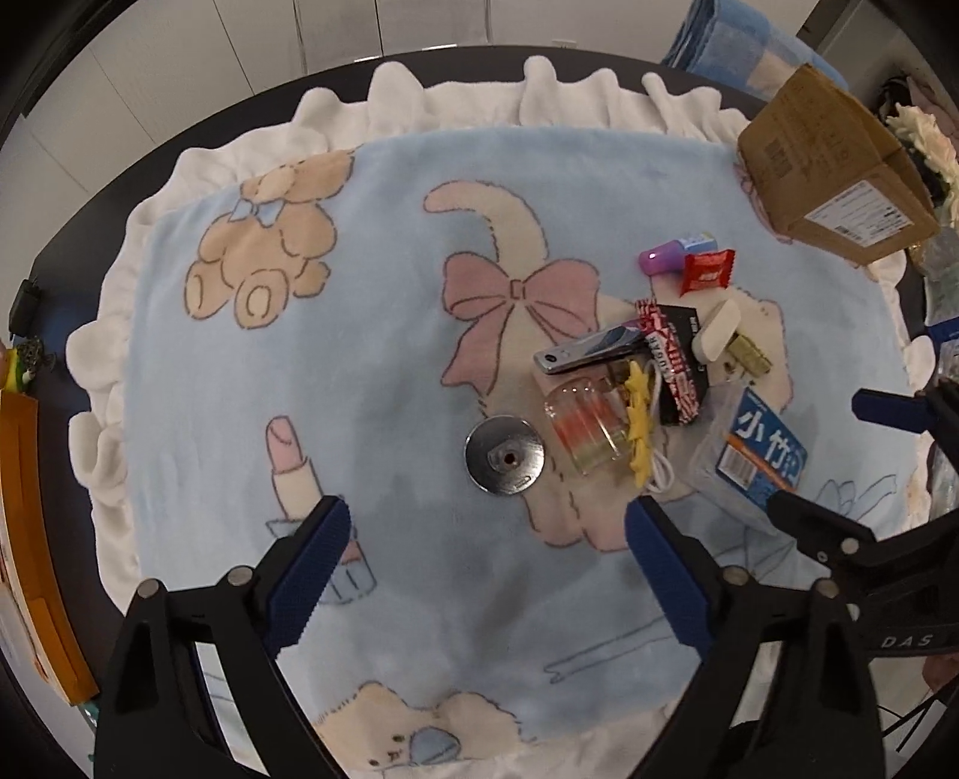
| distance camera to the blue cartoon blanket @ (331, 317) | 17 centimetres |
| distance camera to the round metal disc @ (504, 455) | 16 centimetres |
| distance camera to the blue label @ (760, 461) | 14 centimetres |
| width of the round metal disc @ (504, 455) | 4 centimetres |
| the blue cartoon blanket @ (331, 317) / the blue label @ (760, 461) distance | 22 centimetres |
